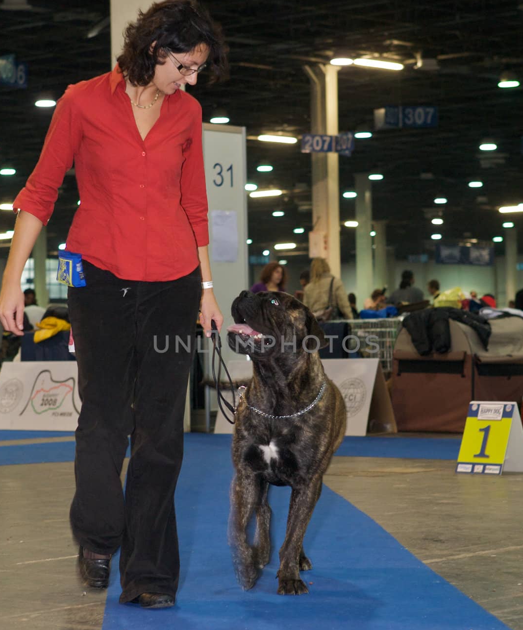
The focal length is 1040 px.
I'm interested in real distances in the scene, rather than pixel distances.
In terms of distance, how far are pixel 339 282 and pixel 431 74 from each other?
9146 millimetres

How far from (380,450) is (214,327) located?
4.74 metres

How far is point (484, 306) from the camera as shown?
435 inches

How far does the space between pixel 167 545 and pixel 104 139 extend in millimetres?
1173

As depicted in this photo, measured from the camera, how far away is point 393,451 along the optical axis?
7.78 metres

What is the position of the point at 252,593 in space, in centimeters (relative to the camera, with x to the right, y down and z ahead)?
(-3, 86, 319)

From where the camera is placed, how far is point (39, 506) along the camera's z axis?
516cm

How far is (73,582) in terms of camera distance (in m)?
3.36

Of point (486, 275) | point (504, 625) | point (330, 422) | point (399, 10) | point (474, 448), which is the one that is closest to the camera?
point (504, 625)

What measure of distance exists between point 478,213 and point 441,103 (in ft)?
65.7

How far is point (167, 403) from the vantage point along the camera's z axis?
2991mm

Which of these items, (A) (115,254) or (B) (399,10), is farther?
(B) (399,10)

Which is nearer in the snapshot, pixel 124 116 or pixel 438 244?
pixel 124 116

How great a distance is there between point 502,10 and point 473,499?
37.7 feet

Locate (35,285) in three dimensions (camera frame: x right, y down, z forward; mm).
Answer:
(-8677, -1115, 40068)

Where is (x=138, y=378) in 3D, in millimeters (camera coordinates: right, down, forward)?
(-355, 185, 3009)

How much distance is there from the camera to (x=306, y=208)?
1532 inches

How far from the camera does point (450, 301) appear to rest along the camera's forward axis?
34.7 feet

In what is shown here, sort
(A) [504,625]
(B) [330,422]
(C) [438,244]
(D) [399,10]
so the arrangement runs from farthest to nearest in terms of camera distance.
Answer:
(C) [438,244] > (D) [399,10] > (B) [330,422] > (A) [504,625]

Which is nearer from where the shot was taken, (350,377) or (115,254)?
(115,254)

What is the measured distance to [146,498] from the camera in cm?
295

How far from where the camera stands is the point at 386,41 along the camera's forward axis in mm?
16688

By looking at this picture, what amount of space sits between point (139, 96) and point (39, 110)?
19963 mm
